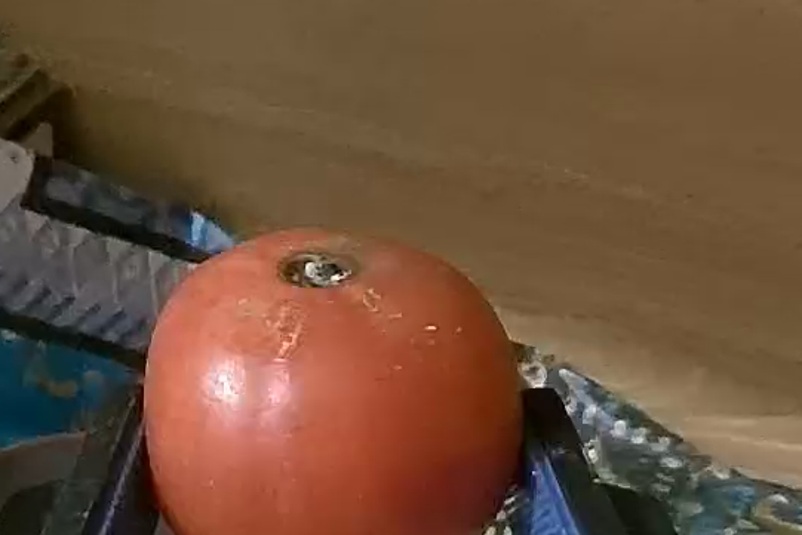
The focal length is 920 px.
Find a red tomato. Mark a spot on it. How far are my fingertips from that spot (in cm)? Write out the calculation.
Where the fingertips would meet: pixel (333, 443), depth ≈ 12.9 cm
Red tomato: pixel (331, 383), depth ≈ 9.2 cm
Ahead = object depth - fingertip depth = 9.2 - 12.9 = -3.7 cm
Right of the fingertips ≈ -0.1 cm
Down from the fingertips ≈ -1.7 cm
Straight-line distance = √(ahead² + right² + down²) = √((-3.7)² + (-0.1)² + (-1.7)²) = 4.1 cm
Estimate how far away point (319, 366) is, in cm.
9.3
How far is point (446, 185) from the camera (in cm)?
32.4
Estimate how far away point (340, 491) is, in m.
0.090
